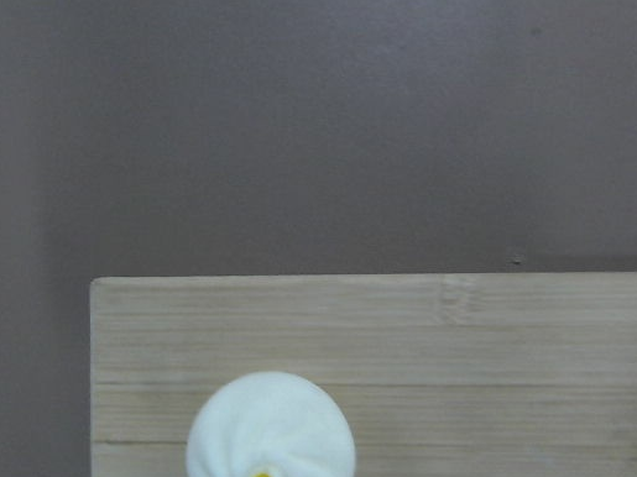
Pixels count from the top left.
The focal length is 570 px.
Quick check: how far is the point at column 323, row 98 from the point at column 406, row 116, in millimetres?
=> I'd say 36 millimetres.
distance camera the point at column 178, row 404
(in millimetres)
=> It's roughly 222 millimetres from the lens.
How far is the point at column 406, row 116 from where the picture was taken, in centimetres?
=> I'd estimate 24.5 centimetres.
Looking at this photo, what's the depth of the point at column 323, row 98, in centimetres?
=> It's 24.5 centimetres away.
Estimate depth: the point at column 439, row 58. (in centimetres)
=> The point at column 439, row 58 sits about 24.6 centimetres away.
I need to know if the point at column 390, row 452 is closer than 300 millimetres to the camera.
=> Yes
